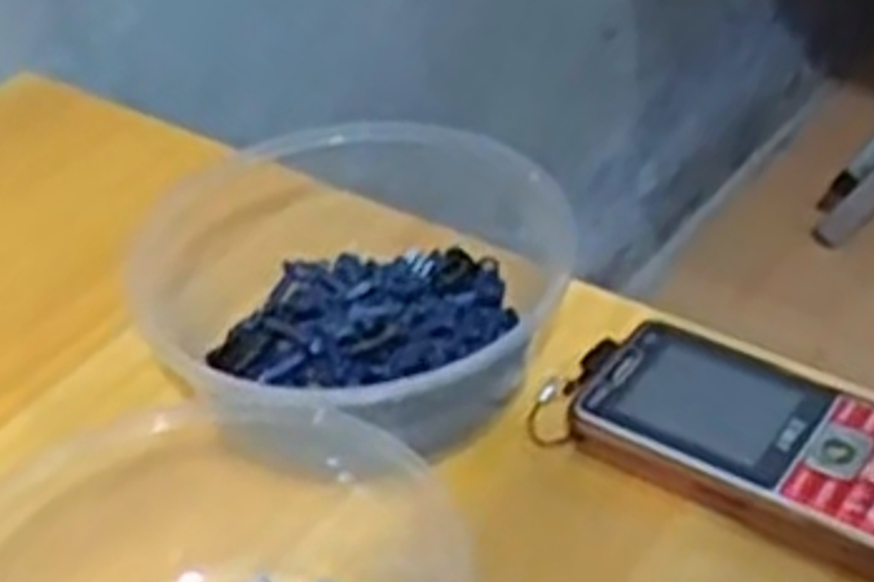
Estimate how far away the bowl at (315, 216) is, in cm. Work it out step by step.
Edge pixels: (126, 276), (572, 276)
True span ≈ 16.3 cm
Span in pixels = 572 − 126 = 446 px
Focal length ≈ 1560 px
Depth = focal length × true span ÷ span in pixels = 1560 × 16.3 ÷ 446 = 57.0 cm
